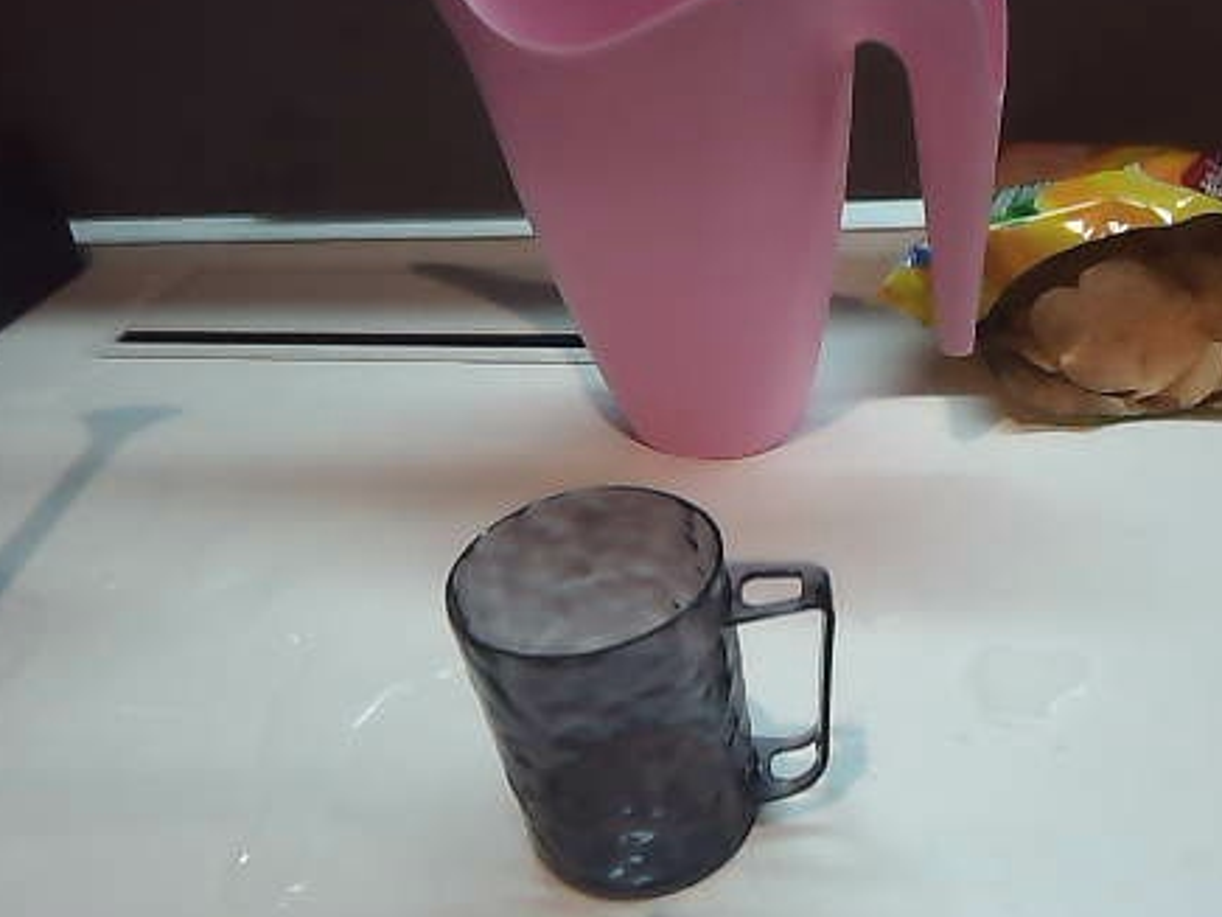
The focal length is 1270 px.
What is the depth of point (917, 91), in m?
0.445
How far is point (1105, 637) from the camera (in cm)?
43.5
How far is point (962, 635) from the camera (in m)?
0.447
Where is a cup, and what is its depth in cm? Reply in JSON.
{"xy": [601, 607], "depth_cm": 34.2}
